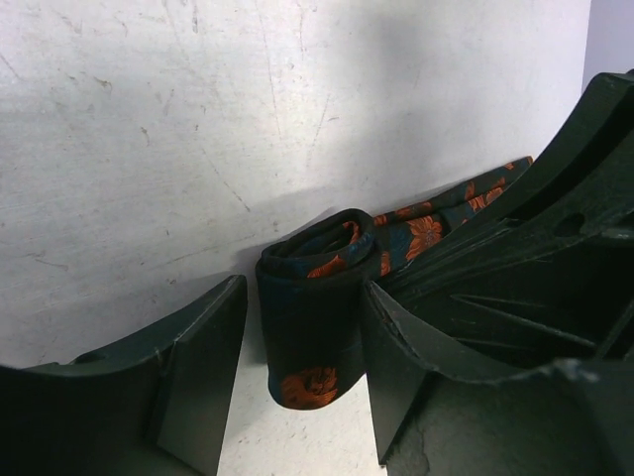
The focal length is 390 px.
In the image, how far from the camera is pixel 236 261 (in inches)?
6.10

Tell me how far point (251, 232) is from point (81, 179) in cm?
6.4

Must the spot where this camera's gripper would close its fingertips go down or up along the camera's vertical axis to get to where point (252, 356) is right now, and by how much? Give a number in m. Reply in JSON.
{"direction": "down", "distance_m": 0.032}

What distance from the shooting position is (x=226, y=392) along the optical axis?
4.64 inches

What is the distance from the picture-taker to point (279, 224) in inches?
6.65

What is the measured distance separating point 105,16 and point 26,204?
0.057 metres

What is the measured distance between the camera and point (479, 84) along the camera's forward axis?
0.967ft

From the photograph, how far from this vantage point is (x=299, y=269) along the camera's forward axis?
13.9 centimetres

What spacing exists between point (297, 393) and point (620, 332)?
0.365 feet

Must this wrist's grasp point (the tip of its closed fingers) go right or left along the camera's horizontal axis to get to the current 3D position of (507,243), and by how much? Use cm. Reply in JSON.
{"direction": "right", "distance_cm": 6.9}

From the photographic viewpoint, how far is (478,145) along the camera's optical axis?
30.9cm

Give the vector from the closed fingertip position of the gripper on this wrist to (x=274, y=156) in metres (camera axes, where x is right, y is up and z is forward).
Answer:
(-0.012, 0.053, 0.012)

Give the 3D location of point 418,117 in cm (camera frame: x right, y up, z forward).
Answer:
(6.4, 7.7, 23.8)

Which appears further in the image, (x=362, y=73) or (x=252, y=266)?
(x=362, y=73)

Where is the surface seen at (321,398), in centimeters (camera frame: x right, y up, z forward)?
(0.3, -6.1, 15.2)

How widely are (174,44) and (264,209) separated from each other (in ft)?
0.219

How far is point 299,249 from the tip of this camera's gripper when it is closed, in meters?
0.019

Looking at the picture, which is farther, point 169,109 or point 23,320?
point 169,109

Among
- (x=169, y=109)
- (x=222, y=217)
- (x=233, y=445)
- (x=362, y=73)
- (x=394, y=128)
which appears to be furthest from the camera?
(x=394, y=128)

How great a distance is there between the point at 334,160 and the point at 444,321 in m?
0.090

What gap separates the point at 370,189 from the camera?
0.699 feet

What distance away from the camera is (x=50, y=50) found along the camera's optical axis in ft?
0.332

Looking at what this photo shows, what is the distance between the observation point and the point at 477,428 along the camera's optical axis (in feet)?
0.156

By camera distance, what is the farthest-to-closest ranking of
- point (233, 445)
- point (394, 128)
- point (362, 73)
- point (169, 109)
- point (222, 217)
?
point (394, 128)
point (362, 73)
point (233, 445)
point (222, 217)
point (169, 109)

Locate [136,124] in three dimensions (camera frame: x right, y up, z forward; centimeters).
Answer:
(-5.5, 3.6, 12.0)
